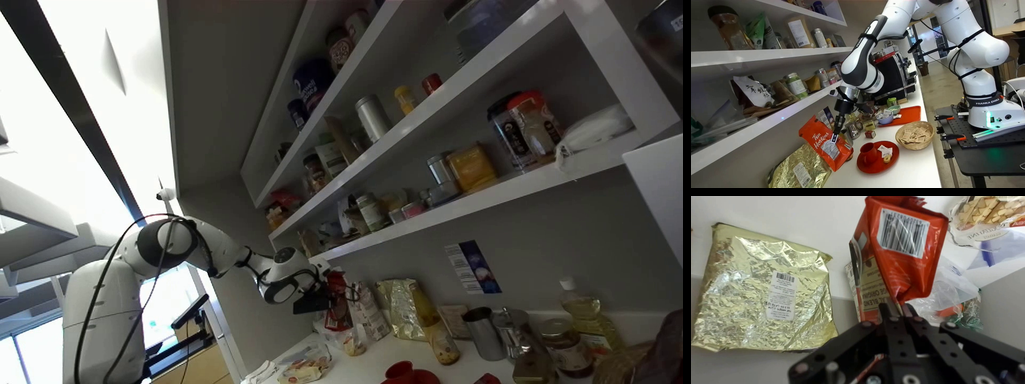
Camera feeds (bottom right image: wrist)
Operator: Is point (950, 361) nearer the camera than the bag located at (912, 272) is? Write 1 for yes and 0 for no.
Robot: 1
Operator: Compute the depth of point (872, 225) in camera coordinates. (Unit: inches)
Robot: About 5.7 inches.
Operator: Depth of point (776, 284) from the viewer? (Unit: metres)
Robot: 0.417 metres or so.
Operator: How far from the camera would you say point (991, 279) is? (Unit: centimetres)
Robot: Estimated at 90.5 centimetres.
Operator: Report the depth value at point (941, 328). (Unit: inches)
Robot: I'd estimate 4.8 inches.
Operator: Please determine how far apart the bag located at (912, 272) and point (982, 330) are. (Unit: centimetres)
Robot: That's roughly 95.1 centimetres.
